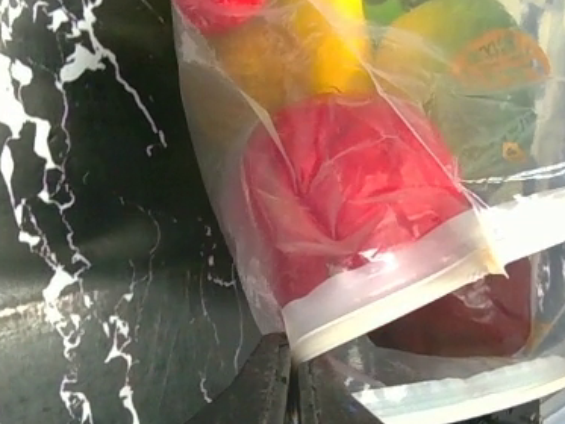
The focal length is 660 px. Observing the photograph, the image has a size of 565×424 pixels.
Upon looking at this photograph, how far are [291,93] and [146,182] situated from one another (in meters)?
0.117

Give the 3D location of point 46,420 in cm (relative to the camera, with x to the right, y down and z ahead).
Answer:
(-9.2, 8.1, 25.0)

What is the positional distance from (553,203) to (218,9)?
12.1 cm

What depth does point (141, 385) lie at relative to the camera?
0.917 feet

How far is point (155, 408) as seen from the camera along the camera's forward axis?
28.4 centimetres

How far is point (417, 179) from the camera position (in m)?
0.146

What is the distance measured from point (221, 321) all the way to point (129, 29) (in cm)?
13.4

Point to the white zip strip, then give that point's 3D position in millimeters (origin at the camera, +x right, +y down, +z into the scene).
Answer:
(520, 226), at (49, 3, 133)

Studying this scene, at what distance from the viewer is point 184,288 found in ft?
0.961

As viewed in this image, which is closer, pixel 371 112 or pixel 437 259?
pixel 437 259

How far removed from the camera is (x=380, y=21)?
0.196 metres

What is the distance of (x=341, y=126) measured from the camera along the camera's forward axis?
164 mm

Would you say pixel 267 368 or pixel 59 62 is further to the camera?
pixel 59 62

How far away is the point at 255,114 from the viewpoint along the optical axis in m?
0.180

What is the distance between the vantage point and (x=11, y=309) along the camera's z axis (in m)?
0.241

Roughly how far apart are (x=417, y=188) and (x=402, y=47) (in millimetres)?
61

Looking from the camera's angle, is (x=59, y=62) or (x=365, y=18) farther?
(x=59, y=62)

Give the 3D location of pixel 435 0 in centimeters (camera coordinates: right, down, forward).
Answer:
(4.6, -6.3, 20.2)
